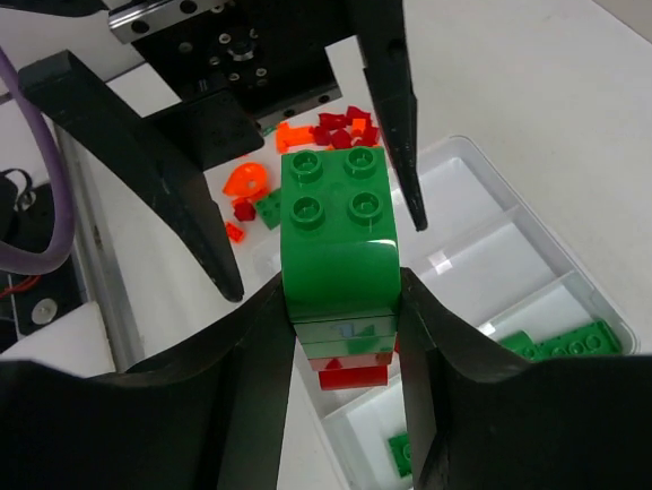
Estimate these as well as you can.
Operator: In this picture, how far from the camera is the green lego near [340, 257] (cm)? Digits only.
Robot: 12.1
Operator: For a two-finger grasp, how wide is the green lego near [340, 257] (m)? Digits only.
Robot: 0.031
